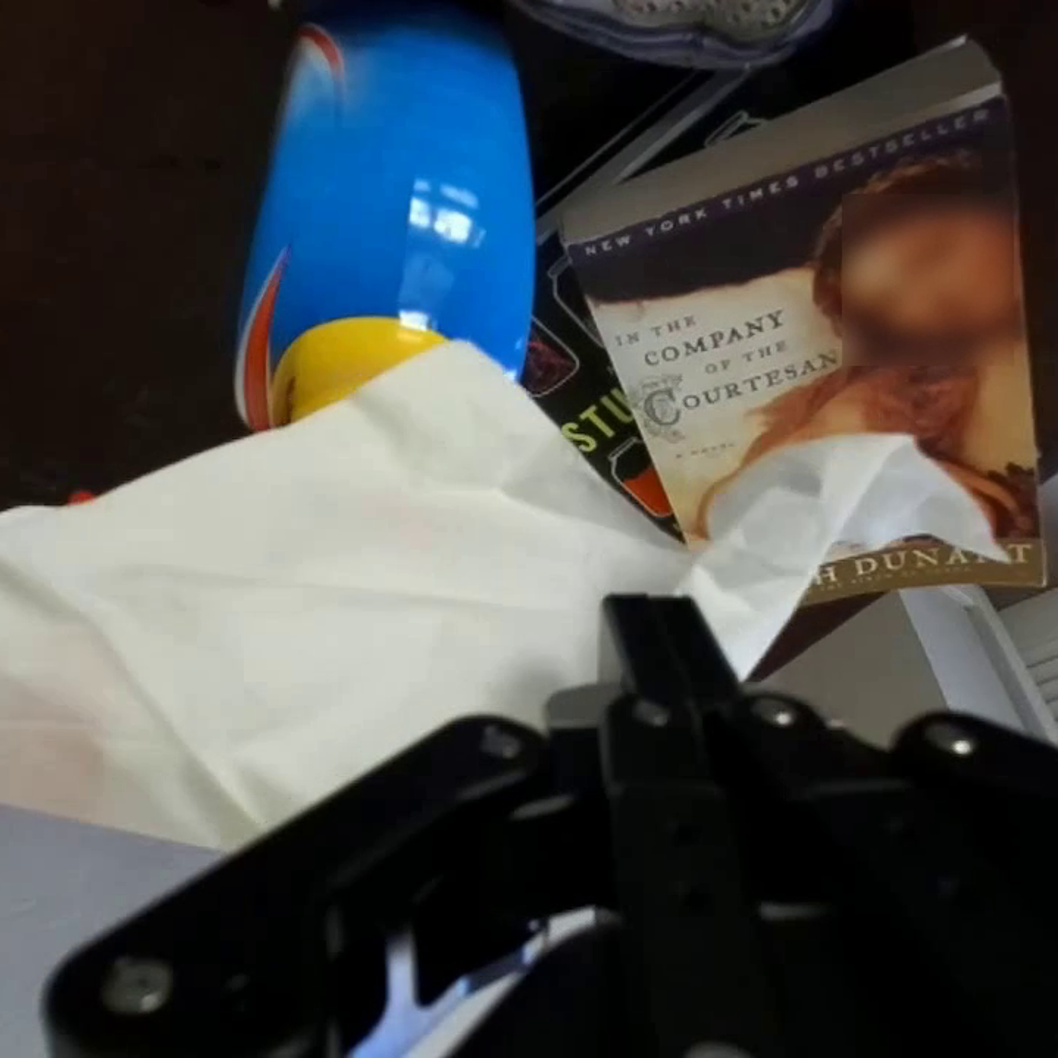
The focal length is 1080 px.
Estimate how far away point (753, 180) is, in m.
0.324
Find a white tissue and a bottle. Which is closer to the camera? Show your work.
White tissue: at (144, 659), depth ≈ 17.8 cm
Bottle: at (393, 237), depth ≈ 25.3 cm
Compare the depths: 17.8 < 25.3
Closer: white tissue
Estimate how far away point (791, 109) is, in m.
0.339
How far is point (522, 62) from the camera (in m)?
0.357
